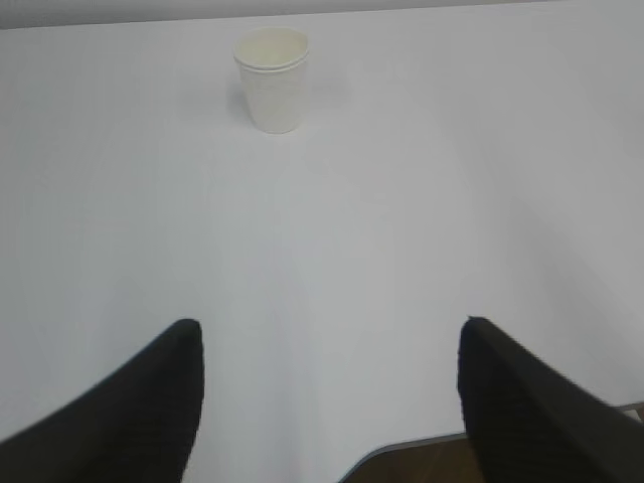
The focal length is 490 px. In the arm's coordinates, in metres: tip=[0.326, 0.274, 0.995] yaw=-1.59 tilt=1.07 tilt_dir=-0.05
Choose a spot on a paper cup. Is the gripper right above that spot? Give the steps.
Paper cup: pixel (273, 79)
Spot straight below the gripper: below the image
Offset right in the image: about -0.041 m
Offset up in the image: about 0.353 m
Image right, in the arm's axes = (cos(yaw), sin(yaw)) = (cos(-1.59), sin(-1.59)) = (-0.019, -1.000)
Image up, in the arm's axes = (-sin(yaw), cos(yaw)) = (1.000, -0.019)
Move = offset right * image right + offset up * image up = -0.041 * (-0.019, -1.000) + 0.353 * (1.000, -0.019) = (0.354, 0.034) m
New position = tip + move = (0.326, 0.274) + (0.354, 0.034) = (0.680, 0.308) m
Length of the move = sqrt(0.354^2 + 0.034^2) = 0.356 m
Lined up (within 0.02 m)? 0.356 >= 0.02, so no
